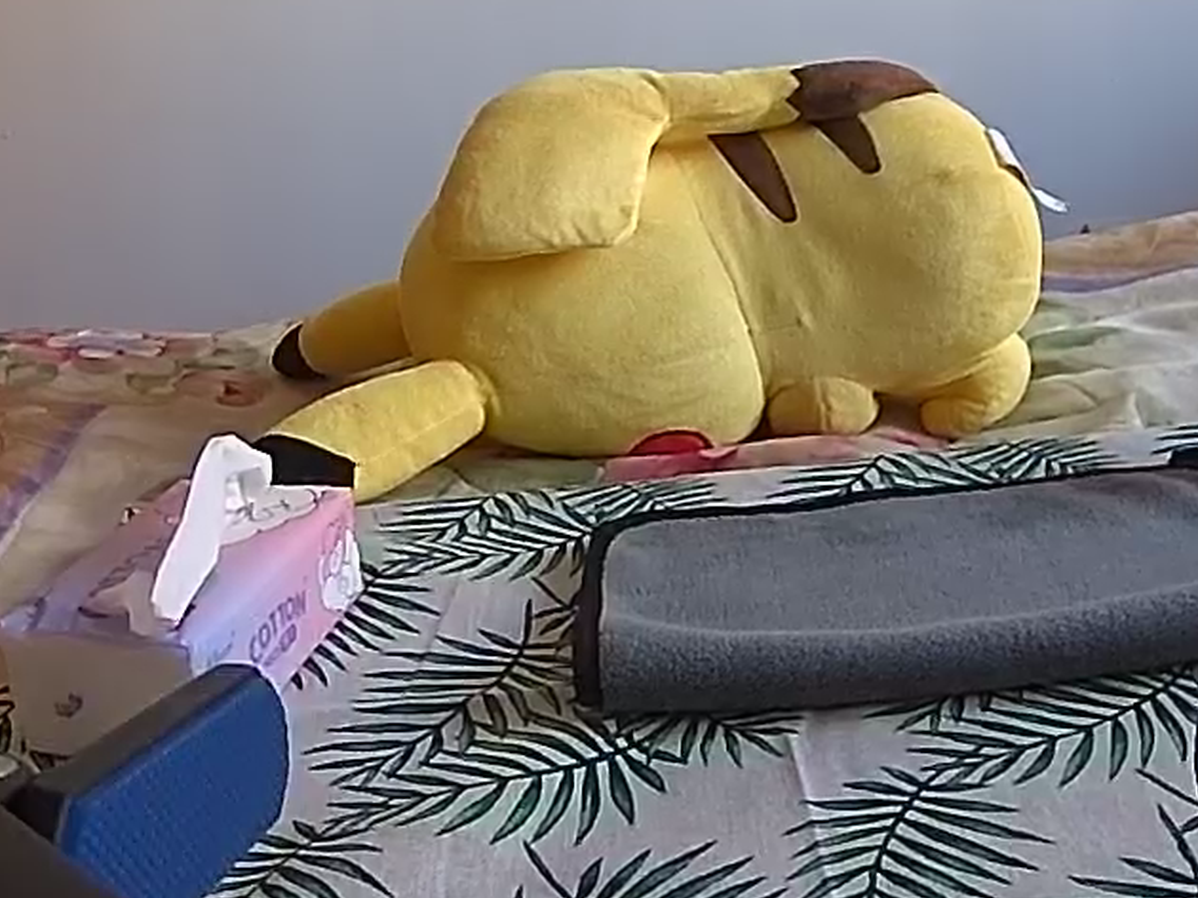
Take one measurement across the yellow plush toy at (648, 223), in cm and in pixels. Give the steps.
Real size ≈ 21.0 cm
Endpoints: (633, 72), (671, 433)
Size in pixels = √((671 − 633)² + (433 − 72)²) = 363 px
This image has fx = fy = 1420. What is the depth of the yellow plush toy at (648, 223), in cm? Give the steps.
Depth = focal length × real size ÷ size in pixels = 1420 × 21.0 ÷ 363 = 82.1 cm
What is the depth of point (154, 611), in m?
0.439
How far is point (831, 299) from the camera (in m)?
0.807
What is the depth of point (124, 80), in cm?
172.1
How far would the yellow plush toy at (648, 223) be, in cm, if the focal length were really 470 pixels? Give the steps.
Depth = focal length × real size ÷ size in pixels = 470 × 21.0 ÷ 363 = 27.2 cm
